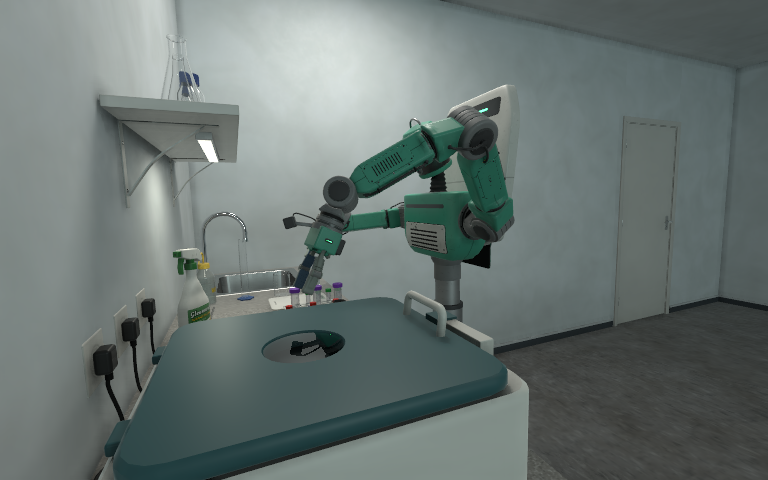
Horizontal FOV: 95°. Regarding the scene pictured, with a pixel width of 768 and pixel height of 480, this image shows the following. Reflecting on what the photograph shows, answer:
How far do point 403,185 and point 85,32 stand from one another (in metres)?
2.000

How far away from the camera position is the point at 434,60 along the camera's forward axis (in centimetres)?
250.9

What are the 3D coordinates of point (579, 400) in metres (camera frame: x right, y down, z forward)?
(1.257, 1.032, 2.265)

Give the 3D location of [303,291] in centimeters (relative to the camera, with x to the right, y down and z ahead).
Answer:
(-16.6, 10.6, 72.5)

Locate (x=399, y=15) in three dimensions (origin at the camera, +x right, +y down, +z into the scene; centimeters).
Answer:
(10.5, -151.5, 237.7)

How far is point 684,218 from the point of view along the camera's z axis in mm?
3865

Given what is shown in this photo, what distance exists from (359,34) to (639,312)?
149.89 inches

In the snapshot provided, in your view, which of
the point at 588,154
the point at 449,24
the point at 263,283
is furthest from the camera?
the point at 588,154

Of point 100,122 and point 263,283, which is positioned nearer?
point 100,122

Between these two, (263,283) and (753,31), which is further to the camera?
(753,31)

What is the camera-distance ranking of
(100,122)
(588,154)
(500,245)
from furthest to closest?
(588,154) → (500,245) → (100,122)

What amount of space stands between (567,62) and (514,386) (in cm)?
341.7

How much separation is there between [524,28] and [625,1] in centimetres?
68.2

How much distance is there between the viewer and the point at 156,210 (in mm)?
1079

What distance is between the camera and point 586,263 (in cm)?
331.7

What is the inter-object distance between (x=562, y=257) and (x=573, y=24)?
1.943 m

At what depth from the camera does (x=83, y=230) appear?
551 mm

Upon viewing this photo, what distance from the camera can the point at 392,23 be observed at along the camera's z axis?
236.3 cm

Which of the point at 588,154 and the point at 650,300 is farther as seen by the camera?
the point at 650,300

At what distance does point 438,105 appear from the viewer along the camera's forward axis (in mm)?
2554

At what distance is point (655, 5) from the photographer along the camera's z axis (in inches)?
103.00

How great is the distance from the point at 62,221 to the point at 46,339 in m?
0.161

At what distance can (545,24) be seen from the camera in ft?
9.394
